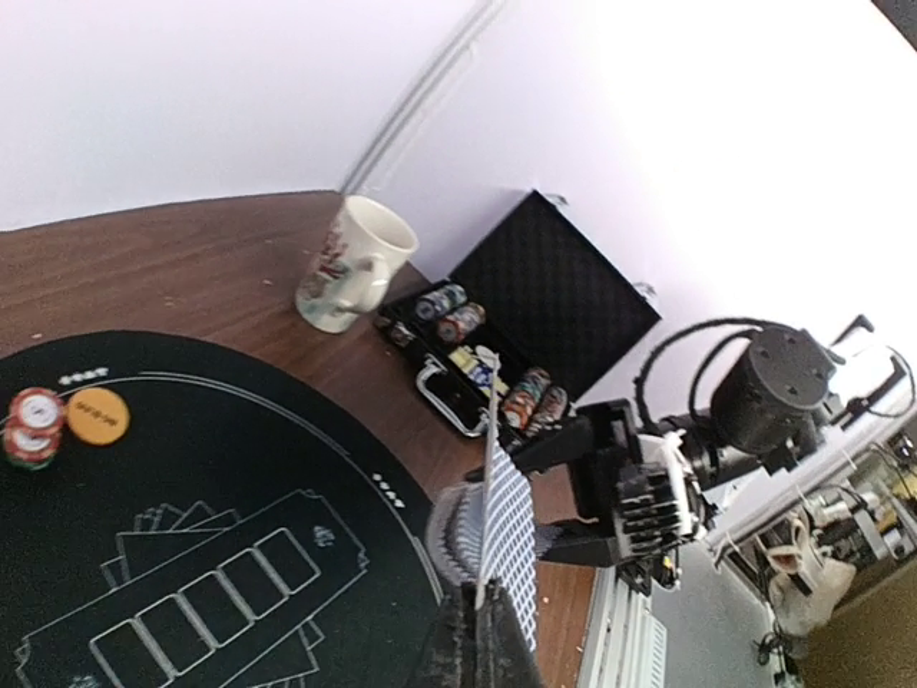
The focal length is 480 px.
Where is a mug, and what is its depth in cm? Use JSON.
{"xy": [367, 244], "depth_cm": 46.6}
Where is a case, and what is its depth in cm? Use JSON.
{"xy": [565, 314], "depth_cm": 76.8}
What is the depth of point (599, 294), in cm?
75.1
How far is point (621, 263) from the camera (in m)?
0.762
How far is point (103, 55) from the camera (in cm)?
27.6
